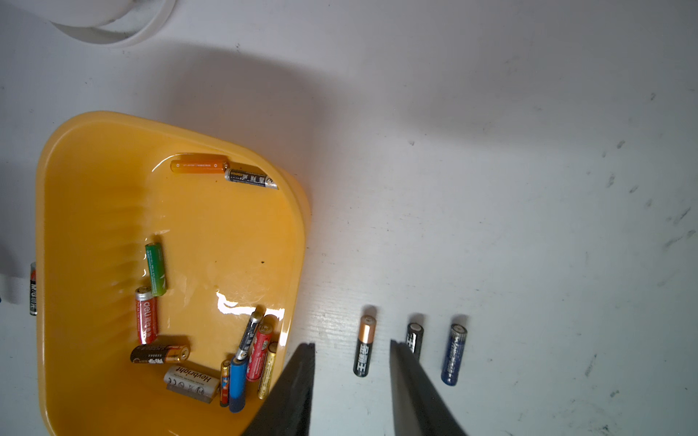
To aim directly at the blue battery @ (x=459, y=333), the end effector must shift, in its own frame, down.
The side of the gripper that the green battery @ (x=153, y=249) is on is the left.
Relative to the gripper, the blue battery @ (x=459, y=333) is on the right.
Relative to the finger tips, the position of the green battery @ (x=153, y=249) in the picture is higher.
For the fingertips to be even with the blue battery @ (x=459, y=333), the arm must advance 0.08 m.
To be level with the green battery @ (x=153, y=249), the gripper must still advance 0.11 m.
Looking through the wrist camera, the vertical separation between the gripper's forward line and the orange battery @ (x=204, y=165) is 0.04 m up.
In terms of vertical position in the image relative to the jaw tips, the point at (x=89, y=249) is further up.
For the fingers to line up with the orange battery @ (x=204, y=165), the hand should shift 0.11 m left.
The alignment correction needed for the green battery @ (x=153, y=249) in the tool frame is 0.17 m left and 0.03 m down.
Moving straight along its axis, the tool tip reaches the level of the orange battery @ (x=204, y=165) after 0.12 m.
